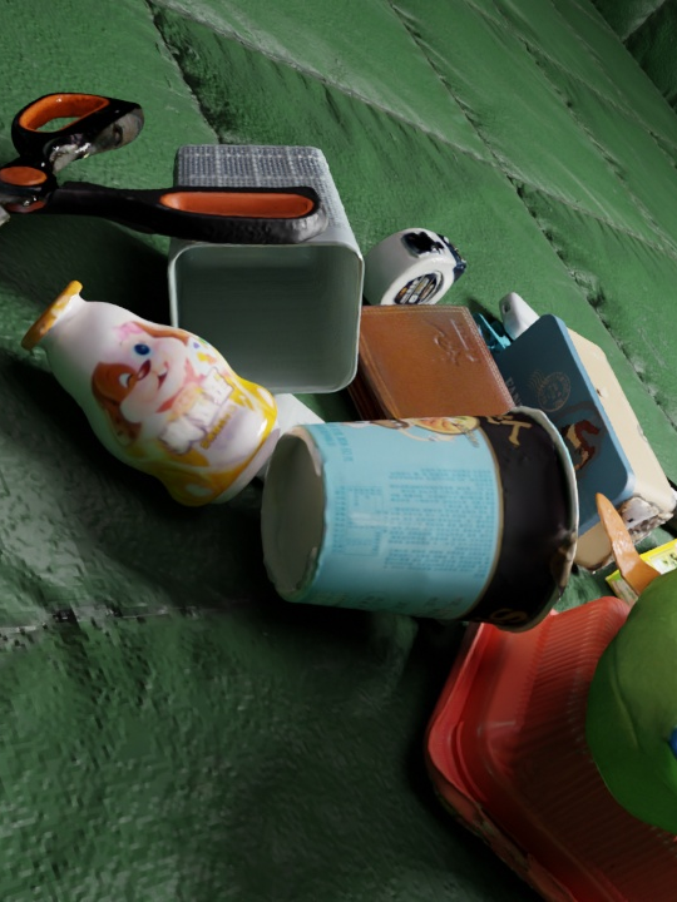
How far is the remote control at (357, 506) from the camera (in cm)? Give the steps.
Edges: (260, 518), (481, 518)
Actual size across the line of sight ≈ 11.6 cm
Size in pixels = 481 - 260 = 221 px
Focal length ≈ 1150 px
Depth = focal length * actual size / size in pixels = 1150 * 11.6 / 221 = 60.4 cm
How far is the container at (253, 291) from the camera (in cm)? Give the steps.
Edges: (277, 145), (277, 394)
Actual size across the line of sight ≈ 12.7 cm
Size in pixels = 394 - 145 = 249 px
Depth = focal length * actual size / size in pixels = 1150 * 12.7 / 249 = 58.7 cm
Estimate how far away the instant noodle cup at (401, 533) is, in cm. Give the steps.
Edges: (261, 517), (579, 517)
Actual size across the line of sight ≈ 14.8 cm
Size in pixels = 579 - 261 = 318 px
Depth = focal length * actual size / size in pixels = 1150 * 14.8 / 318 = 53.5 cm
